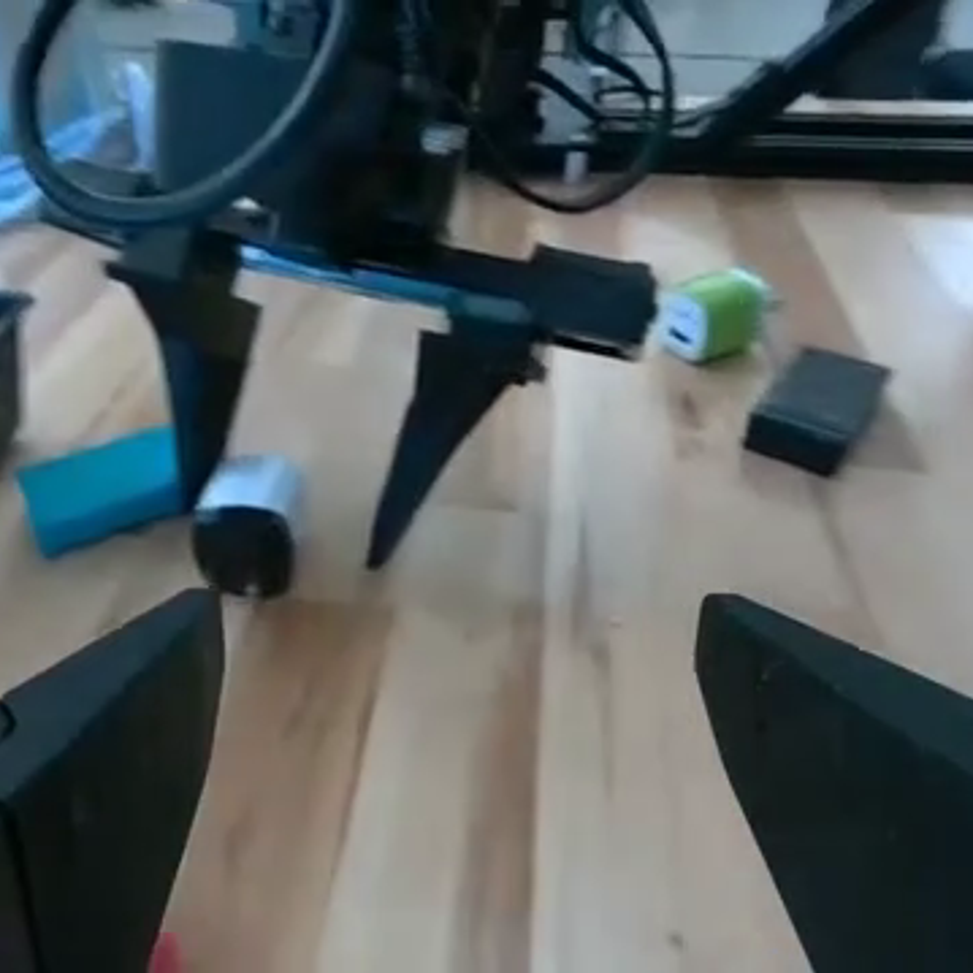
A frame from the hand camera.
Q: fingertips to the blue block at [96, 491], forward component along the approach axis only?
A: Approximately 17.6 cm
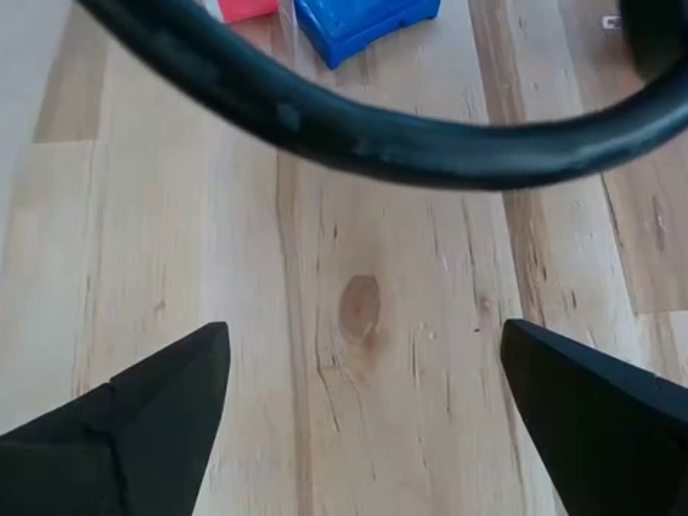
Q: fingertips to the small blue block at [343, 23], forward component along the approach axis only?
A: Approximately 13.8 cm
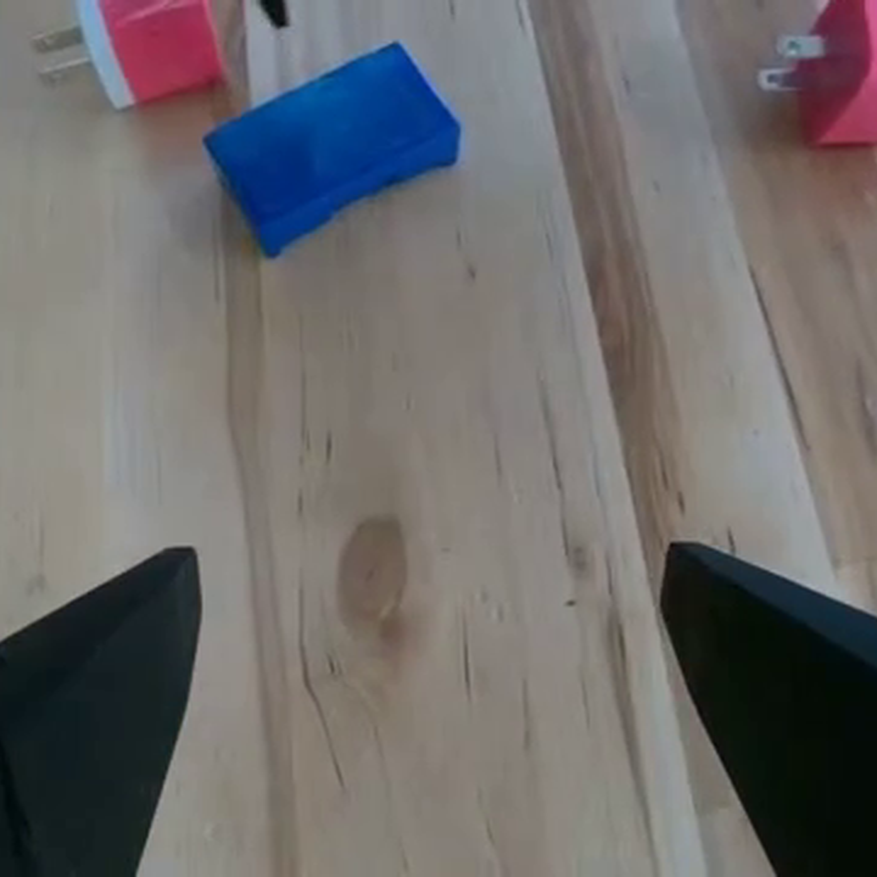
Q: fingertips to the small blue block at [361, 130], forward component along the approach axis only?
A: Approximately 13.3 cm
